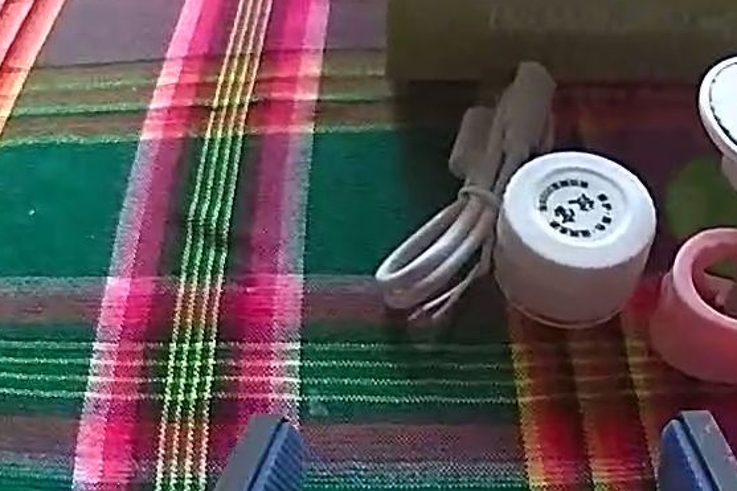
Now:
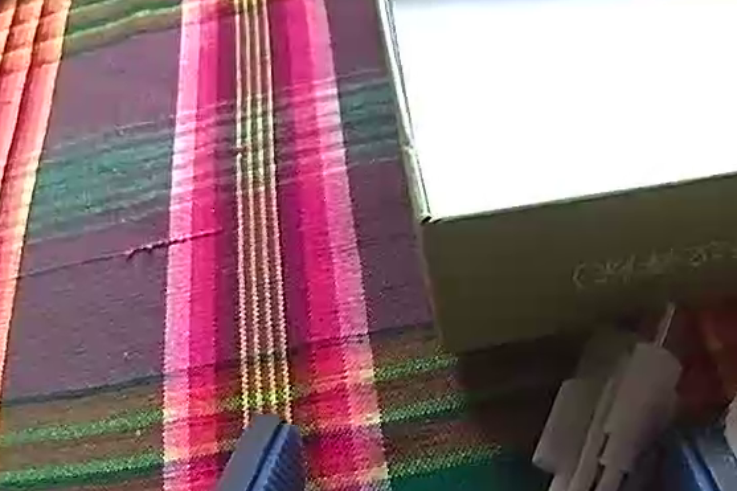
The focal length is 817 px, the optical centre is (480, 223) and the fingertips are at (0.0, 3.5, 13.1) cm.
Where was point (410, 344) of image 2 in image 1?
[354, 58]
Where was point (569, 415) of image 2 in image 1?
[475, 124]
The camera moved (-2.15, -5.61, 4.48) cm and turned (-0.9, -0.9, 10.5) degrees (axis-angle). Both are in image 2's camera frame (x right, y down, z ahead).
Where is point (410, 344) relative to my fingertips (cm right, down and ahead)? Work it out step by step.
In image 1: (354, 58)
Lens distortion: small
With the camera's turn undone = (354, 58) rotated by (0.9, 0.9, -10.5) degrees = (338, 70)
Disparity in y = 70 − 344 = -274 px
Pixels from centre = 70 − 223 = -153 px
Depth = (focal length × move down − pixels from centre × move ahead) / disparity = (817 × (-5.61) − (-153) × 4.48) / (-274) = (-4583.37 − (-685.44)) / (-274) = -3897.93 / (-274) = 14.2 cm
Right of the camera = (x − centre x) × depth / focal length = (410 − 480) × 14.2 / 817 = -1.2 cm
Down from the camera = (y − centre y) × depth / focal length = (344 − 223) × 14.2 / 817 = 2.1 cm
From the fingertips = (right, down, depth) − fingertips = (-1.2, 2.1, 14.2) − (0.0, 3.5, 13.1) = (-1.2, -1.4, 1.1) cm
Between the fingers? maybe
